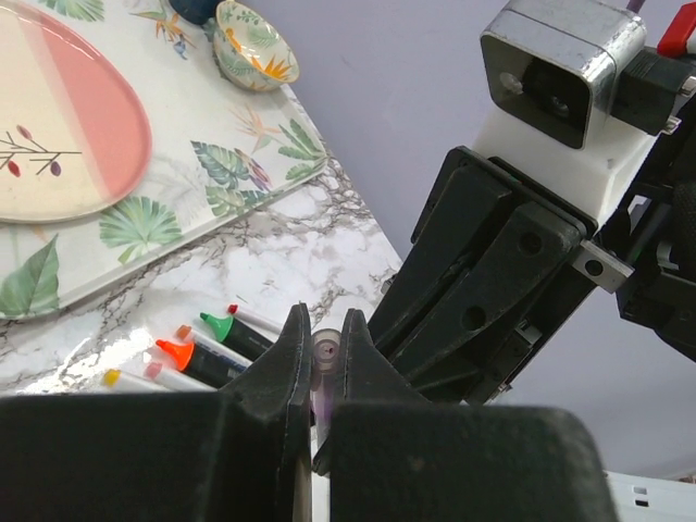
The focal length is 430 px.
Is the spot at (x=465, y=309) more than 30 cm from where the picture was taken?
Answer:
no
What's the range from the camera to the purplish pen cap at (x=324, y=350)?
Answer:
around 10.5 cm
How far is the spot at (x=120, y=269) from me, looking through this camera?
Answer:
around 33.8 cm
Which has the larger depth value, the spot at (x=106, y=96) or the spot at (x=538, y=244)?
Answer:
the spot at (x=106, y=96)
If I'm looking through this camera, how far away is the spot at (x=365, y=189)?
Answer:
around 69.6 cm
